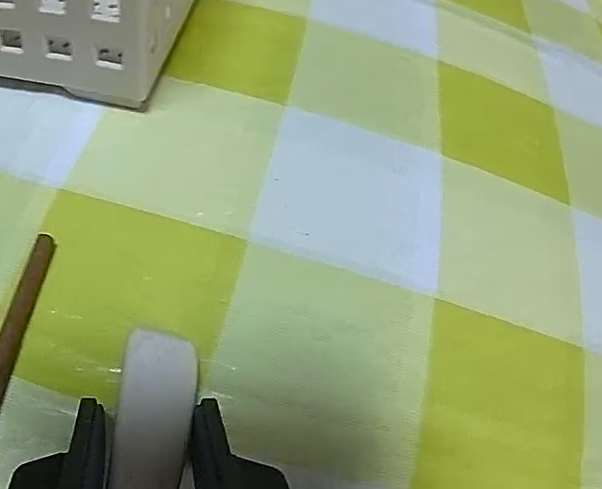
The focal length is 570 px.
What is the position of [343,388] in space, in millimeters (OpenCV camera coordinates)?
(12, 36, 143)

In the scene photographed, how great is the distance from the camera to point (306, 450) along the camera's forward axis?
0.433ft

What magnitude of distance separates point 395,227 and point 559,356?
0.066 meters

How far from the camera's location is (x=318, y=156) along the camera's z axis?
184 millimetres

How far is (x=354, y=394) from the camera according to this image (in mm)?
143

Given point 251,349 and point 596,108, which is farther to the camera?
point 596,108

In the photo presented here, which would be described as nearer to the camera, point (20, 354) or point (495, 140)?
point (20, 354)

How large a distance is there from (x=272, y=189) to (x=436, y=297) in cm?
5.8

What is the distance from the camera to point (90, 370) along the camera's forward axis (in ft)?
0.425

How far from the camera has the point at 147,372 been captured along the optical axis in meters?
0.113

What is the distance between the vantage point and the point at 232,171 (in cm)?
17.2

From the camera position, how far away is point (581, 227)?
197 mm

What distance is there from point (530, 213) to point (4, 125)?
18.2 cm

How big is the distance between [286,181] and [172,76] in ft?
0.192

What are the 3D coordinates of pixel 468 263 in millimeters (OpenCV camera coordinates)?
(53, 5, 174)

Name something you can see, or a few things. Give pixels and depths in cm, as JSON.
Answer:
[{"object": "white spoon", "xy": [153, 409], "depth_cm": 11.1}]

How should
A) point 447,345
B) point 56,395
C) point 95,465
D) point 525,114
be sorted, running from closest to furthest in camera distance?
point 95,465, point 56,395, point 447,345, point 525,114

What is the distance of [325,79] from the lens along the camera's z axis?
207 mm
